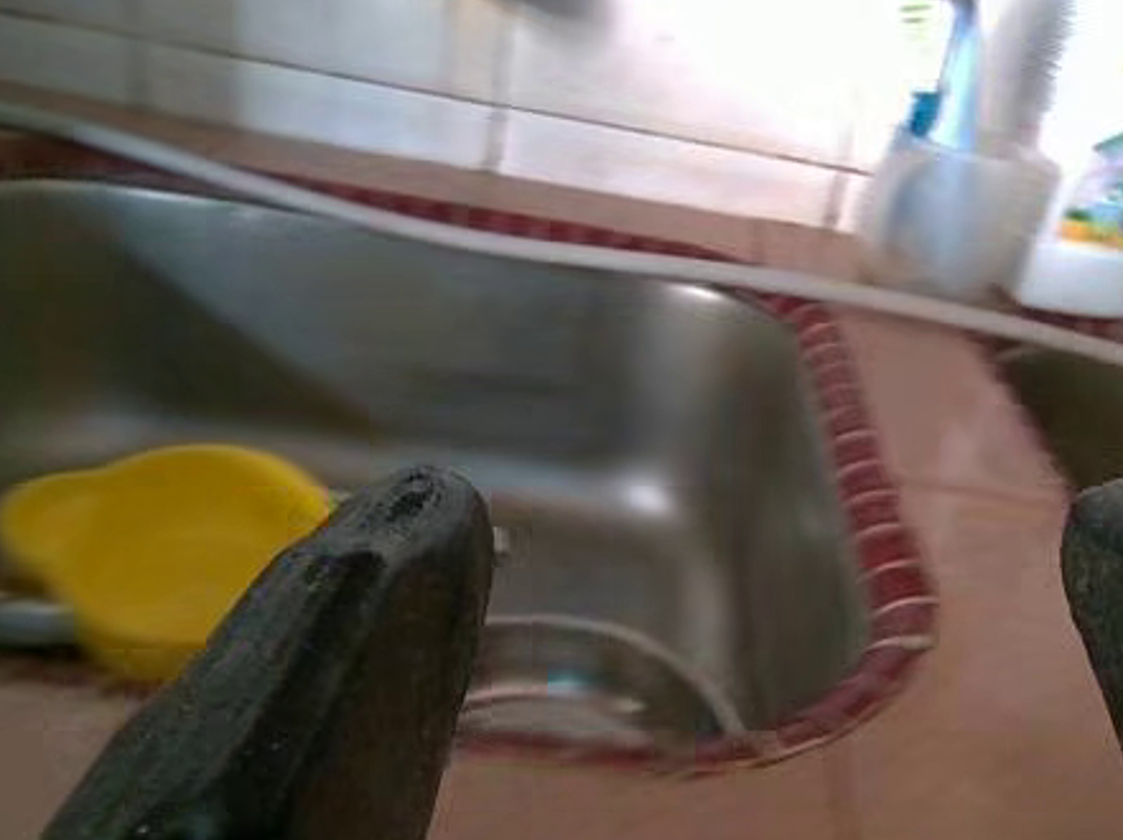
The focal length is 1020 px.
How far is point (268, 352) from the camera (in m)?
0.512
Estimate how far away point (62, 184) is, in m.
0.467
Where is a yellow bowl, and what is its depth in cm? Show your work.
Location: (148, 540)
Edge pixels: (69, 605), (227, 447)
Span in pixels = √((227 - 69)² + (605 - 447)²) = 223 px
Actual span ≈ 9.1 cm
Distance from the camera = focal length · actual span / span in pixels = 1020 · 9.1 / 223 = 41.6 cm
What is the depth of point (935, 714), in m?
0.245
